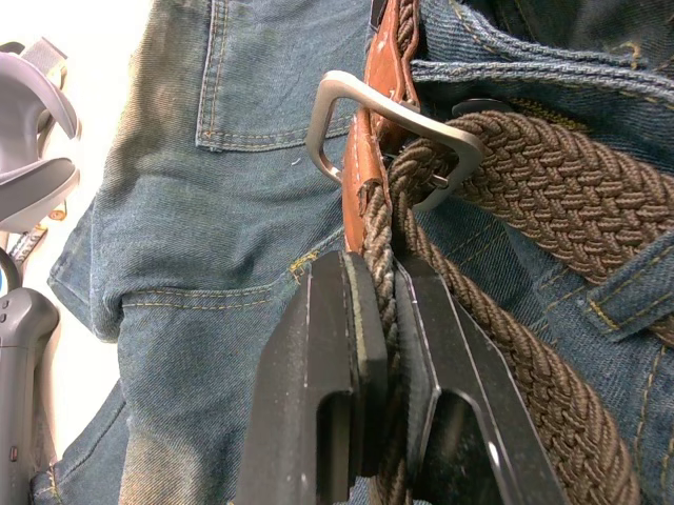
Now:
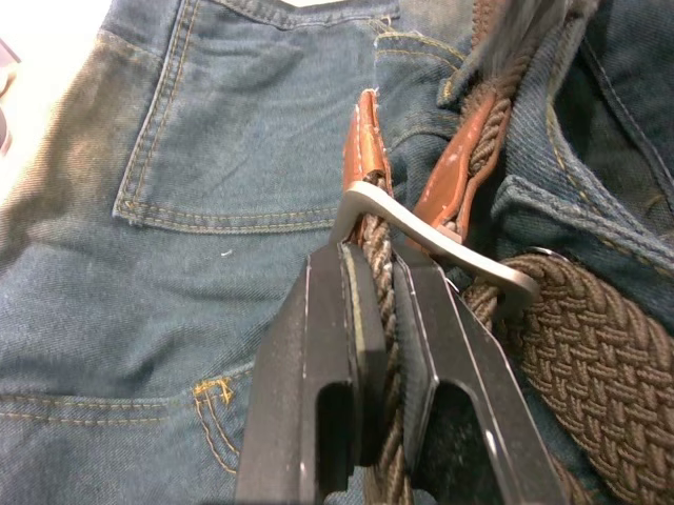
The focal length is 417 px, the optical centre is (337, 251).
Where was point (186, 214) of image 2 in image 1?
[256, 135]
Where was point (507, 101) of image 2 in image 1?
out of view
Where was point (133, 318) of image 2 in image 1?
[230, 226]
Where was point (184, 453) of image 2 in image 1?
hidden
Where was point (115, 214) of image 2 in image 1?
[198, 144]
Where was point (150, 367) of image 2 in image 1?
[251, 261]
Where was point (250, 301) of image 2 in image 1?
[323, 196]
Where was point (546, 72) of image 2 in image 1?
out of view
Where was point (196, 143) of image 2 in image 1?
[252, 73]
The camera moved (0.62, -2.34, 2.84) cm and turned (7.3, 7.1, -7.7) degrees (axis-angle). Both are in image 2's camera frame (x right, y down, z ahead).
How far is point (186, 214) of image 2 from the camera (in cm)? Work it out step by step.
Match in image 1: (256, 135)
Lens distortion: small
With the camera's turn undone = (256, 135) rotated by (-7.3, -7.1, 7.7) degrees = (217, 175)
Shift in y = 175 - 214 = -39 px
Pixels from centre = 175 - 251 = -76 px
Depth = (focal length * move down - pixels from centre * move ahead) / shift = (417 * (-2.34) - (-76) * 2.84) / (-39) = (-975.78 - (-215.84)) / (-39) = -759.94 / (-39) = 19.5 cm
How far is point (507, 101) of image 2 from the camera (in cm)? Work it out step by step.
Match in image 1: out of view, so can't triangulate
Estimated depth: about 10.4 cm
